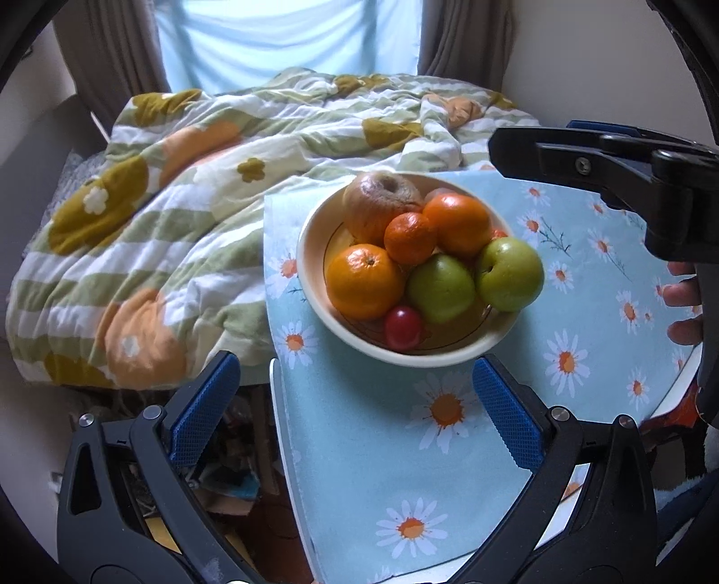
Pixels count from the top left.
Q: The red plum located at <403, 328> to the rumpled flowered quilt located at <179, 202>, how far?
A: 56.3 cm.
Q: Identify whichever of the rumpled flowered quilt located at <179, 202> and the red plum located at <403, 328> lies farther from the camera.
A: The rumpled flowered quilt.
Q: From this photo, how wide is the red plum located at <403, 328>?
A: 2.8 cm.
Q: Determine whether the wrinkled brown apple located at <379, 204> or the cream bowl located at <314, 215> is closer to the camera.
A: The wrinkled brown apple.
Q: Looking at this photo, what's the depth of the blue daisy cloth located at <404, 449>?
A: 17.0 cm.
